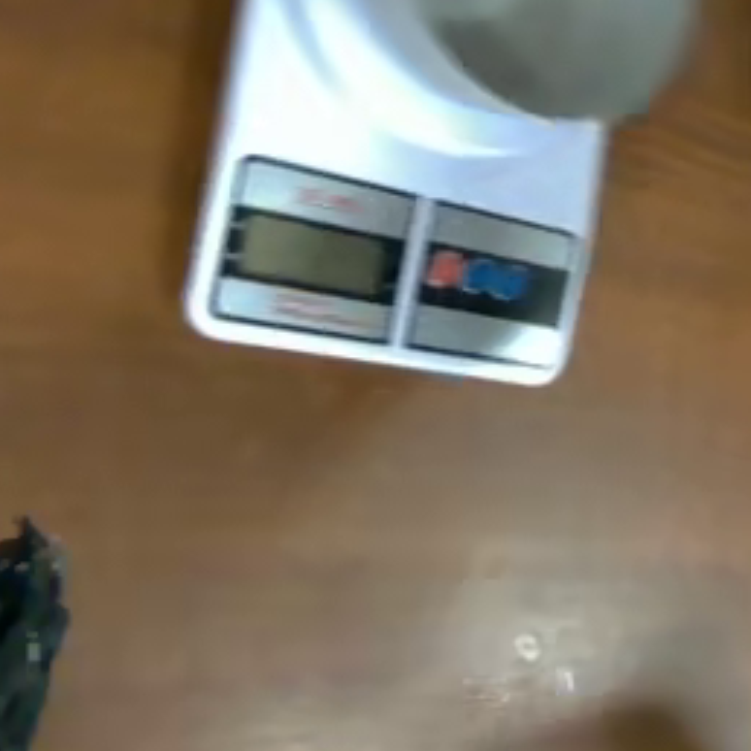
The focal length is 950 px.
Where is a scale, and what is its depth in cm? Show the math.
Pixel: (400, 190)
Endpoints: (239, 19), (648, 95)
Apparent size = sqrt((648 - 239)^2 + (95 - 19)^2) = 416 px
Actual size: about 13.7 cm
Distance from the camera = focal length * actual size / apparent size = 950 * 13.7 / 416 = 31.3 cm
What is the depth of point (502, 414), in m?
0.379
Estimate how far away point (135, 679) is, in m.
0.306
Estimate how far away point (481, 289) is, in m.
0.351
